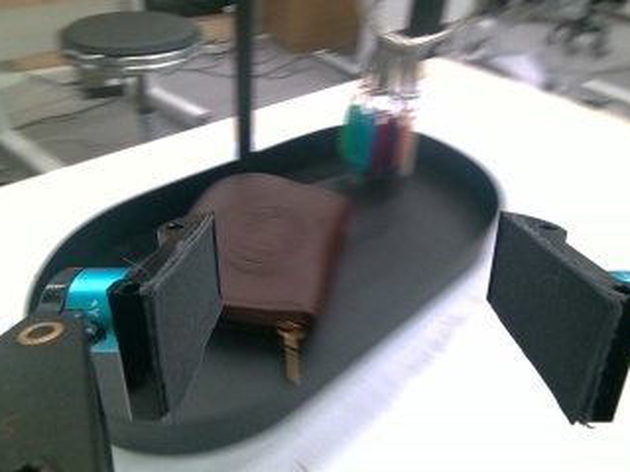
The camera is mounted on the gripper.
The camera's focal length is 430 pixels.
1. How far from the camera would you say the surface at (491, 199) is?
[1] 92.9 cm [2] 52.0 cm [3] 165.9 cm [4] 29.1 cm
[4]
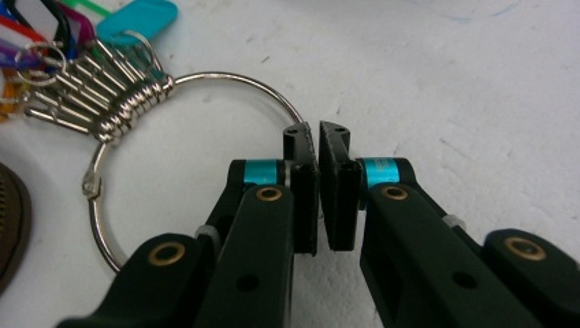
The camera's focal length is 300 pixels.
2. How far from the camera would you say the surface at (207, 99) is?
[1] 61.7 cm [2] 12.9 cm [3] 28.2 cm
[2]
